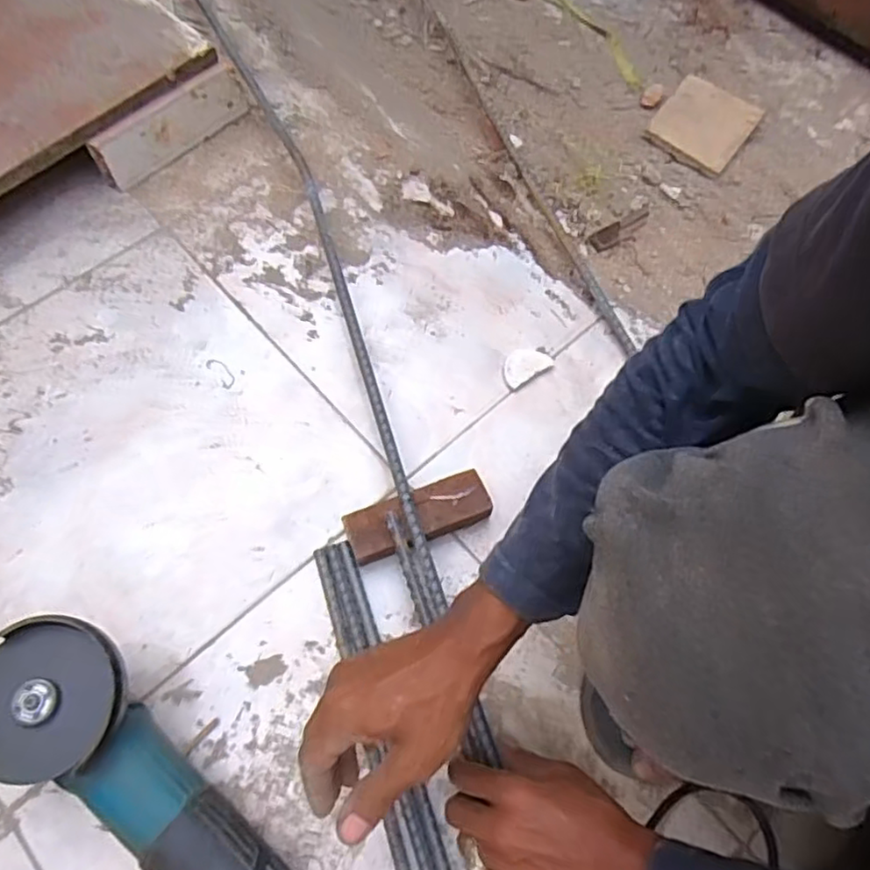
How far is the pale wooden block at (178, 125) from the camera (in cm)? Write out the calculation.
Opposite edges: (100, 170), (241, 83)
Physical span ≈ 18.8 cm
Span in the image = √((241 − 100)² + (170 − 83)²) = 166 px
Focal length ≈ 650 px
Depth = focal length × physical span ÷ span in the image = 650 × 18.8 ÷ 166 = 73.6 cm
